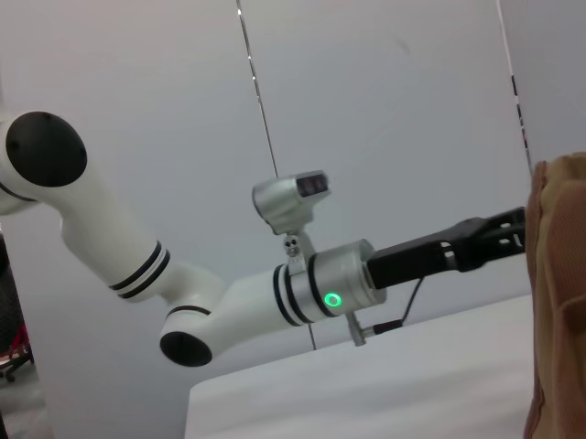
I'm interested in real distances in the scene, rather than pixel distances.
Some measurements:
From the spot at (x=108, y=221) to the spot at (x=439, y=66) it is 0.547 m.
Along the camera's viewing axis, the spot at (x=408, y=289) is 0.847 m out.
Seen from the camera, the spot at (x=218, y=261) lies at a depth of 0.824 m.
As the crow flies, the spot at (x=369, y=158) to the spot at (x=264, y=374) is 0.348 m.
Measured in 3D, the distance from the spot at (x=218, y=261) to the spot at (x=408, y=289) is 0.292 m.
